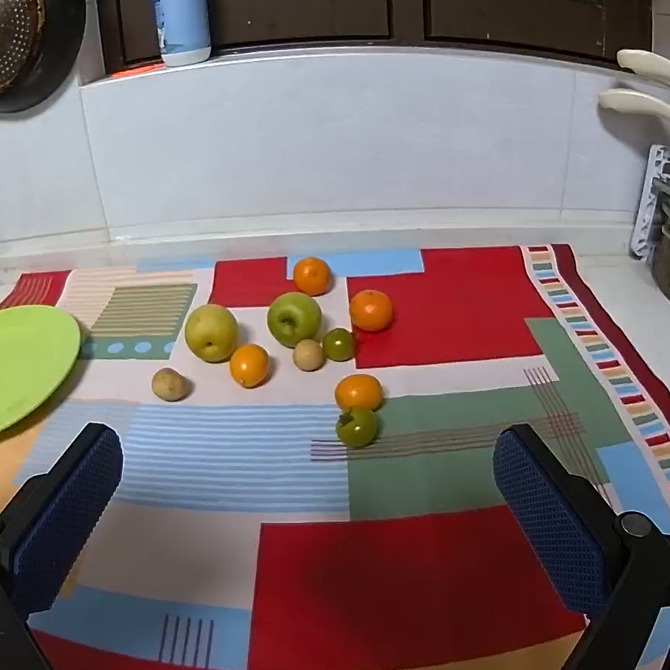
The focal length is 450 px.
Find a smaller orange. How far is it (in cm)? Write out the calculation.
Position in the image: (356, 390)
Edge pixels: (334, 392), (382, 391)
Apparent span = sqrt((382 - 334)**2 + (392 - 391)**2) = 48 px
True span ~ 3.5 cm
Depth = focal length * true span / apparent span = 450 * 3.5 / 48 = 32.8 cm
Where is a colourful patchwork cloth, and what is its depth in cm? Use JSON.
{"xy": [265, 580], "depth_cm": 22.2}
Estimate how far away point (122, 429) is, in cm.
33.0
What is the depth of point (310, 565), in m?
0.230
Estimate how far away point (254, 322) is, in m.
0.452
